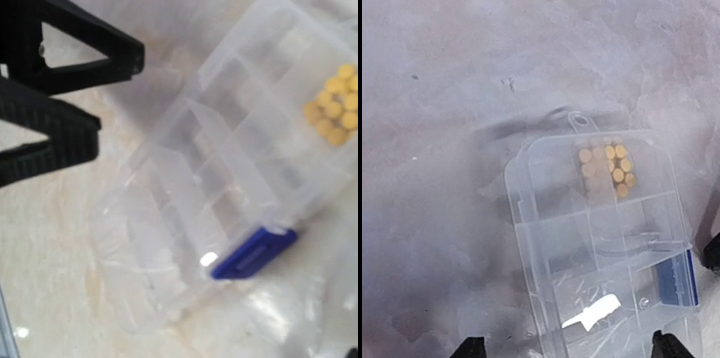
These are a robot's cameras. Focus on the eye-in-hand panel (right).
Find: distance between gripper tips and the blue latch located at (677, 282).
7.2 cm
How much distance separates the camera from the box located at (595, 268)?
13.8 cm
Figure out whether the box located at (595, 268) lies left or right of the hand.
Right
